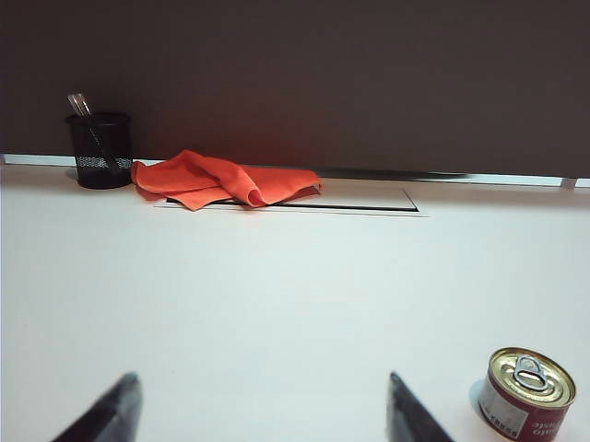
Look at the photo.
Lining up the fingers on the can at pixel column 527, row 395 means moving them 0.153 metres to the right and 0.149 metres down.
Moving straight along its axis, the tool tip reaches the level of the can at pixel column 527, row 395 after 0.119 metres.
